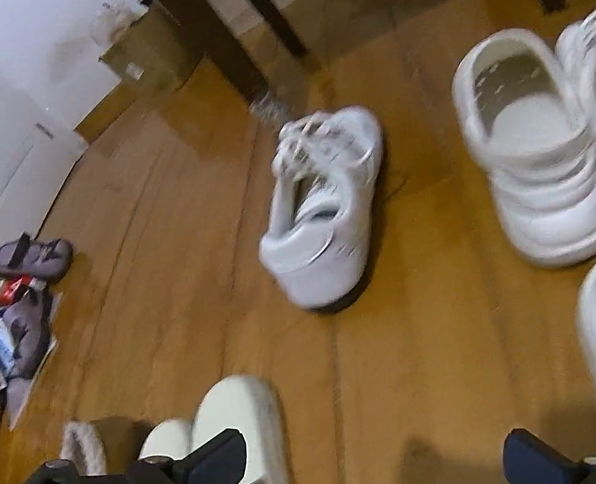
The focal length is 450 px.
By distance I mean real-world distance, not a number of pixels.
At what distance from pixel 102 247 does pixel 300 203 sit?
72.4 cm

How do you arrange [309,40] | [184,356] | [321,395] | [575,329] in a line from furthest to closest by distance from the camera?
[309,40]
[184,356]
[321,395]
[575,329]

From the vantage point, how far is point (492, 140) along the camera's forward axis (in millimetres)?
317

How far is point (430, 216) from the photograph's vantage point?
0.424 meters

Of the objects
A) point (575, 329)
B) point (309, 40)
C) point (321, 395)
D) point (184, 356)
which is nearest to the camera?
point (575, 329)

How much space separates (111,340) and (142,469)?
673 millimetres

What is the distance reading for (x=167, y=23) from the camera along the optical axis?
1.352 m

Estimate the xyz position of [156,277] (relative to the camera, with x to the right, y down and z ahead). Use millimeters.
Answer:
(-226, 51, 711)

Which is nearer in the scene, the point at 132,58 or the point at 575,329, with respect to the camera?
the point at 575,329

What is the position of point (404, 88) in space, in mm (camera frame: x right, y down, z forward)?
(140, -216, 602)

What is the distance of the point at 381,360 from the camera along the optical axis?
1.175ft

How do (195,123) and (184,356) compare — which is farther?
(195,123)

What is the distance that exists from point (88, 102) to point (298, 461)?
6.074 feet

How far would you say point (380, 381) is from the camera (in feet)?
1.137

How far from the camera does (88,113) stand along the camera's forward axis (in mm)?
1786

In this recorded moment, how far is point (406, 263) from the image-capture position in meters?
0.405

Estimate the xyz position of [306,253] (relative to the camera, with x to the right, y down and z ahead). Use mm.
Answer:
(7, 9, 382)

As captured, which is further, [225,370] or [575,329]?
[225,370]

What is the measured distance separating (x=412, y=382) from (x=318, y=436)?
0.091 meters

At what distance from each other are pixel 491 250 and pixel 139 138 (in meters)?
1.249

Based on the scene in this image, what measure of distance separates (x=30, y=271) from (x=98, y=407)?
21.84 inches

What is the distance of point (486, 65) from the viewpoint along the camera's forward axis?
0.339 metres

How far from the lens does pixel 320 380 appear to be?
1.263 feet
